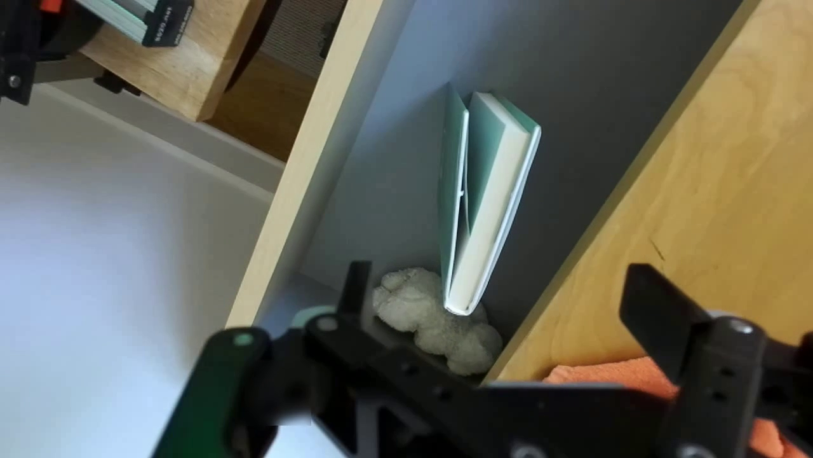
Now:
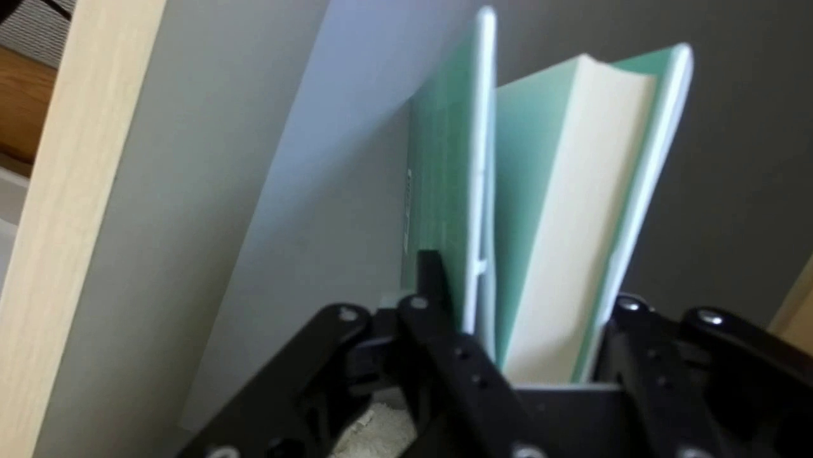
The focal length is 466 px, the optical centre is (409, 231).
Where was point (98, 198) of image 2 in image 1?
[320, 145]
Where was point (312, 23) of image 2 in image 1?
[399, 28]
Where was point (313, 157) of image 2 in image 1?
[392, 108]
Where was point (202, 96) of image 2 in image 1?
[353, 93]
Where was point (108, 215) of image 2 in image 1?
[321, 152]
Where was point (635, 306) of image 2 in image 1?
on the gripper
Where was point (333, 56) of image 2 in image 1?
[408, 45]
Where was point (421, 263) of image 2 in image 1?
on the gripper
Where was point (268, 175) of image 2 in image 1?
[364, 118]
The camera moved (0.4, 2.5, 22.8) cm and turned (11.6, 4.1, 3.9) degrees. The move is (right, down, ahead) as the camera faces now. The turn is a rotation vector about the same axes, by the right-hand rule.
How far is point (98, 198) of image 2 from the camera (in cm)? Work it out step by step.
In image 1: (320, 145)
Lens distortion: small
Corrected for the turn = (320, 145) rotated by (-11.6, -4.1, -3.9) degrees = (284, 247)
Disparity in x = 284 - 98 = 186 px
Pixels from centre = 284 - 409 = -125 px
Depth = (focal length · move right - pixels from centre · move ahead) / disparity = (466 · 0.4 - (-125) · 22.8) / 186 = (186.4 - (-2850)) / 186 = 3036.4 / 186 = 16.3 cm
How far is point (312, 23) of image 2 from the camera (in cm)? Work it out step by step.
In image 1: (399, 28)
Lens distortion: small
Corrected for the turn = (399, 28) rotated by (-11.6, -4.1, -3.9) degrees = (357, 134)
Disparity in y = 134 - 23 = 111 px
Pixels from centre = 134 - 231 = -97 px
Depth = (focal length · move down - pixels from centre · move ahead) / disparity = (466 · 2.5 - (-97) · 22.8) / 111 = (1165 - (-2211.6)) / 111 = 3376.6 / 111 = 30.4 cm
